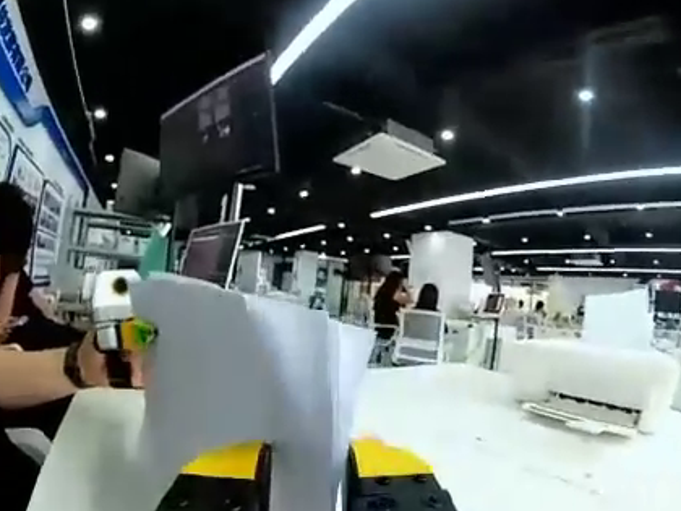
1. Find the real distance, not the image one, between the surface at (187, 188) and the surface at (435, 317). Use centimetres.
~266.4 centimetres
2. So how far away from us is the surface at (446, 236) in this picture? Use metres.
~6.181 metres
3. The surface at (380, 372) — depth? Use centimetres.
~93.4 centimetres
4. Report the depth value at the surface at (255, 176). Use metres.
~0.895 metres
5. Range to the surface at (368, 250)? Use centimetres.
~571.4 centimetres
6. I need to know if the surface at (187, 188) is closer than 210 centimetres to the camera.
Yes
